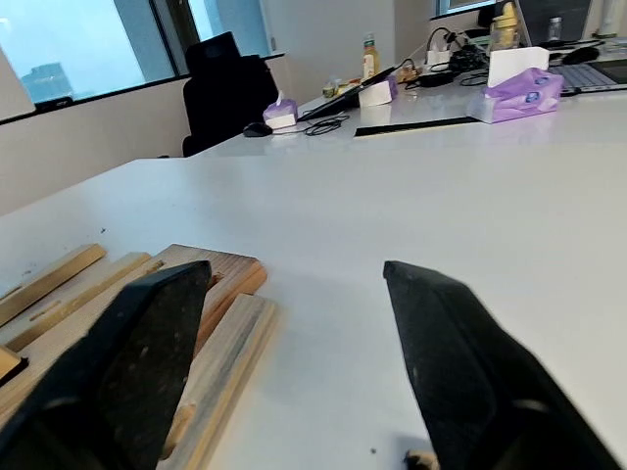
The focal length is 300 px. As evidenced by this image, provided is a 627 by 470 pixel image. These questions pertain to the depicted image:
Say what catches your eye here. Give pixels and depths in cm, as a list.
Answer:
- seat board (230, 275): 26.9 cm

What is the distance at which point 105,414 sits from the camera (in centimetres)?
5.4

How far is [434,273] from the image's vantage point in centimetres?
8.1

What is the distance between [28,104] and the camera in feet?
3.752

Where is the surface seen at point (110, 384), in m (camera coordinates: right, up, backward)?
(-0.036, -0.025, -0.055)

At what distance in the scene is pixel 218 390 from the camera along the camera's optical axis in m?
0.182

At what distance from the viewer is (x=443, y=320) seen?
67mm

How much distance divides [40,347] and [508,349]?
0.321m

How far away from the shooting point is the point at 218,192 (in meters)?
0.539

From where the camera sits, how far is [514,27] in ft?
2.933

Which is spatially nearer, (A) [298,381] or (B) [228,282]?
(A) [298,381]

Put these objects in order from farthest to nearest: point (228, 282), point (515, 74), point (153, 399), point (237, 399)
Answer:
point (515, 74), point (228, 282), point (237, 399), point (153, 399)

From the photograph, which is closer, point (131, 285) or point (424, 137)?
point (131, 285)

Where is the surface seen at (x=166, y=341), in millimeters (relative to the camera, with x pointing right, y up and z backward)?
(-35, -22, -74)

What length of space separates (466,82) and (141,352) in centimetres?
111.1

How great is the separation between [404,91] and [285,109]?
415mm

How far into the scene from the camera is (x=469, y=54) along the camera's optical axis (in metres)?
1.026

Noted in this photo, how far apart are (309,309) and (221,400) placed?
90 mm
